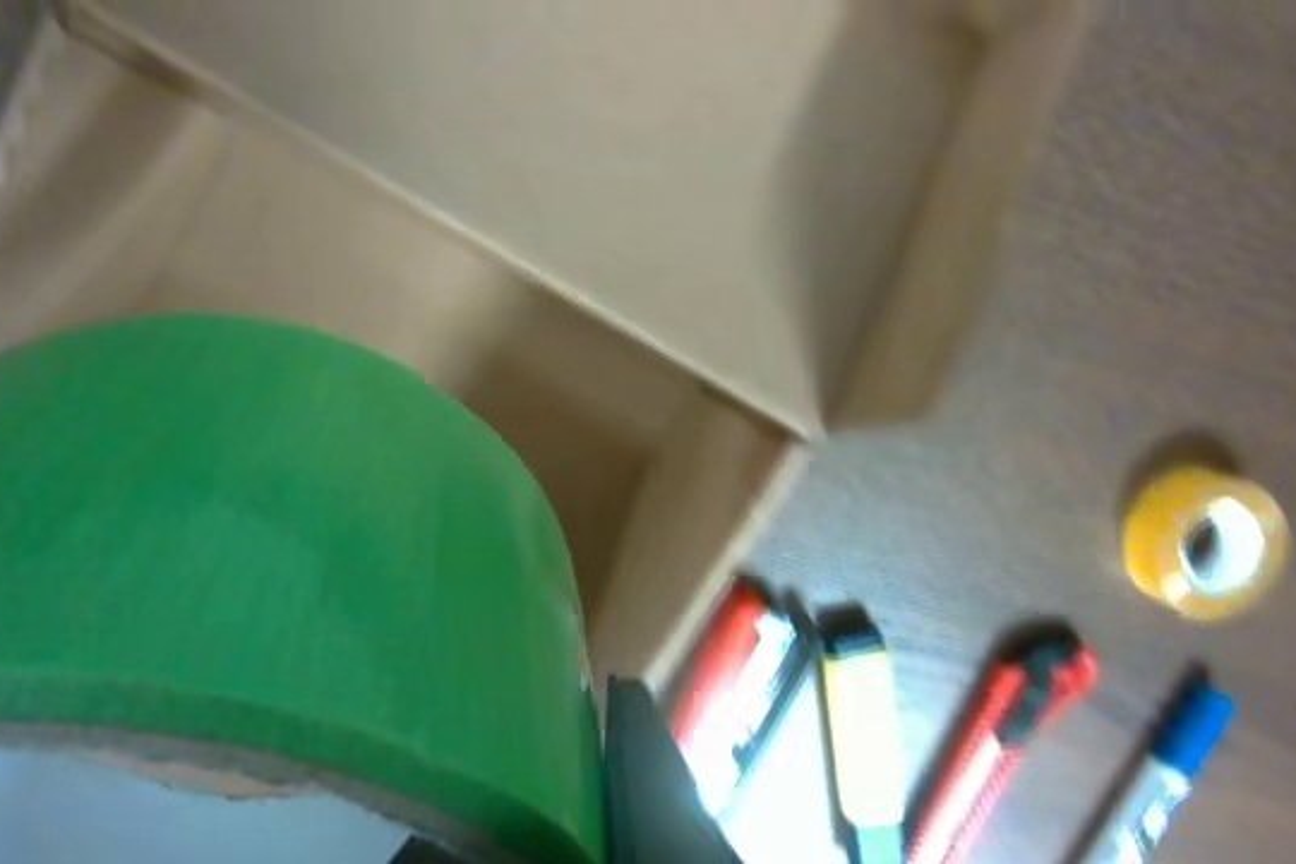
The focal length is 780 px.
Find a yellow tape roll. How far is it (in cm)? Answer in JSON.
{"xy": [1206, 531], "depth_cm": 31.2}
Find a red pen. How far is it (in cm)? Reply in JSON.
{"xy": [1040, 682], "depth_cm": 31.5}
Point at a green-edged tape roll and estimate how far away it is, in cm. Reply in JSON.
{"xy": [190, 538], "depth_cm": 6.3}
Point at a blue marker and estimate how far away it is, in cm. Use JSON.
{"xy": [1158, 790], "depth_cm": 33.2}
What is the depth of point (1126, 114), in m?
0.279
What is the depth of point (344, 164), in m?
0.172
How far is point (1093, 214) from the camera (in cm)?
28.6
